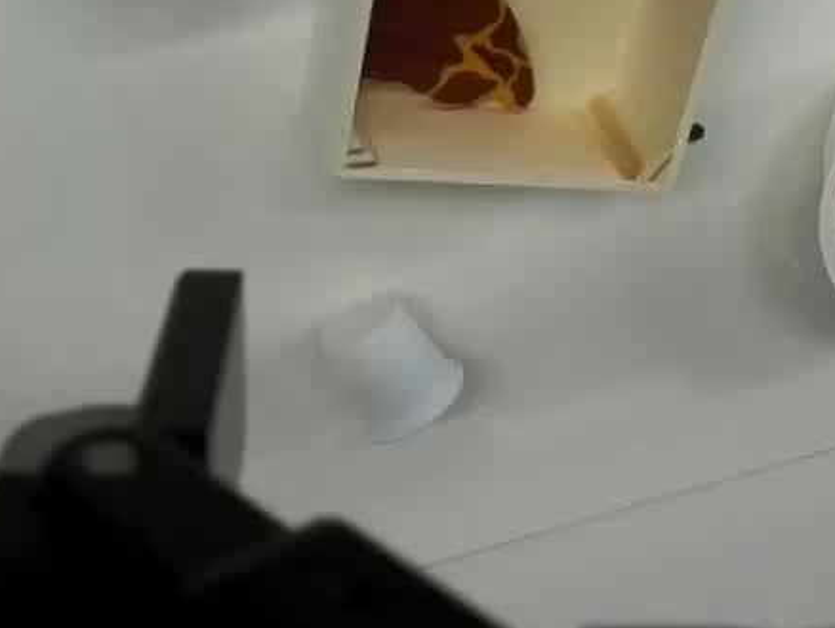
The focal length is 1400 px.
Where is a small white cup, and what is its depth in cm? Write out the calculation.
Position in the image: (389, 365)
Edges: (342, 307), (430, 422)
Size in the image = √((430 - 342)² + (422 - 307)²) = 145 px
Actual size ≈ 6.1 cm
Depth = focal length · actual size / size in the image = 1400 · 6.1 / 145 = 58.9 cm
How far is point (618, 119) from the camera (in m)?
0.549
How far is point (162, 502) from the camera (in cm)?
11.0
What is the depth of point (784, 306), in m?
0.640
